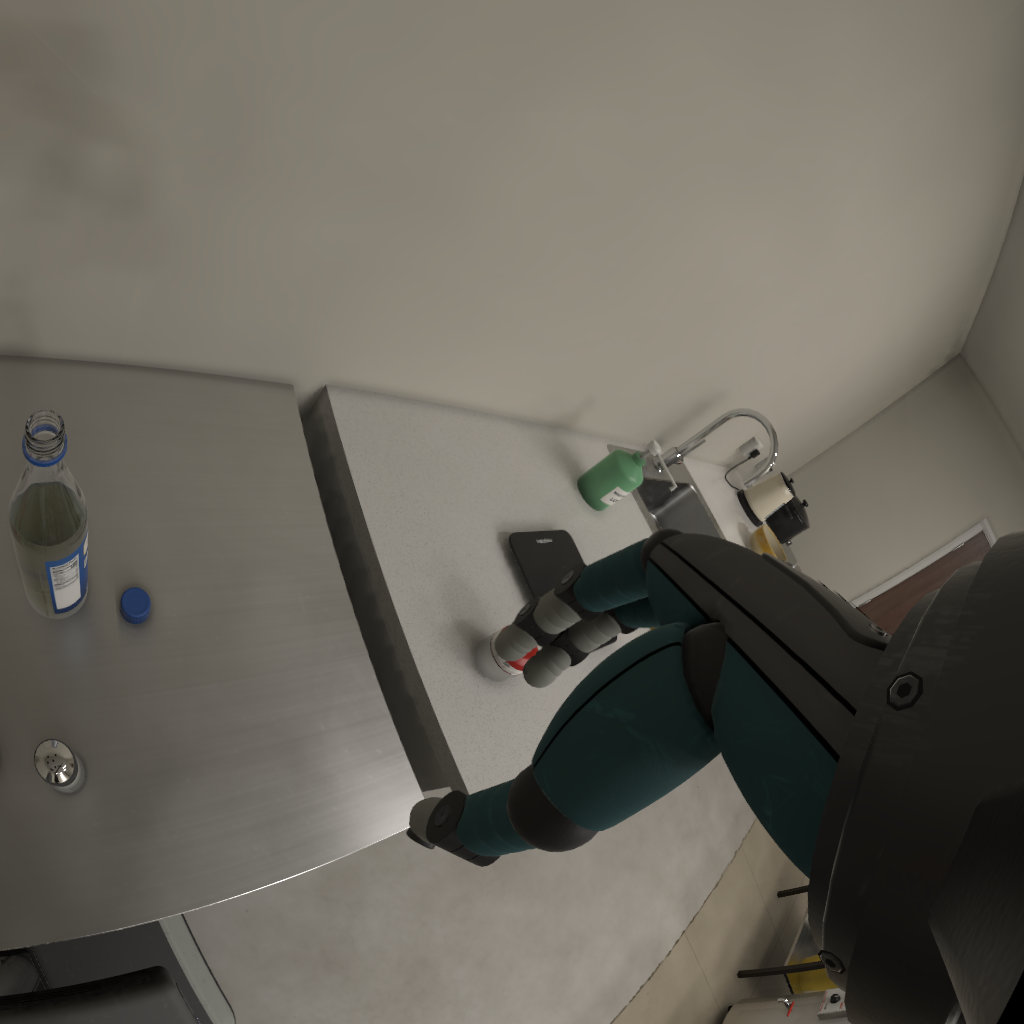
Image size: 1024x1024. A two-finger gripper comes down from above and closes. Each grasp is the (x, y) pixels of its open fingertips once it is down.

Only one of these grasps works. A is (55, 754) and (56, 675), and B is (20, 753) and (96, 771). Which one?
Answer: B

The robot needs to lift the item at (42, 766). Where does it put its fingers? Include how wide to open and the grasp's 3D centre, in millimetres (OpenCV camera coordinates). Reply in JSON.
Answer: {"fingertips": [[39, 791], [76, 737]], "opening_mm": 55, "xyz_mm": [-329, 183, 231]}

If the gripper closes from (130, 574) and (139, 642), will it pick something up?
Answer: Yes

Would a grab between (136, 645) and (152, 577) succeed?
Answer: Yes

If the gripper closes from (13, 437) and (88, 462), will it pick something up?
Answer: Yes

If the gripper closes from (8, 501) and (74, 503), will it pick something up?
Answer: No

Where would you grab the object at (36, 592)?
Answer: [[4, 452], [85, 475]]

